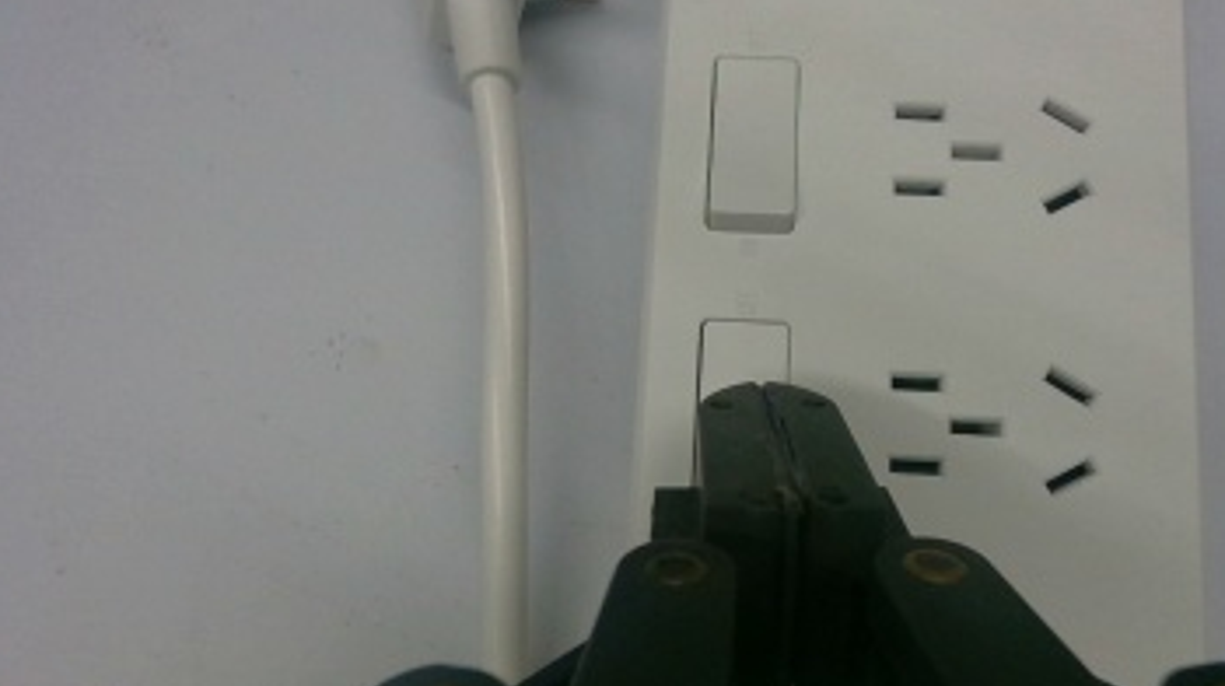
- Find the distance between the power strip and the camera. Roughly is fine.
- It's roughly 12 cm from the lens.
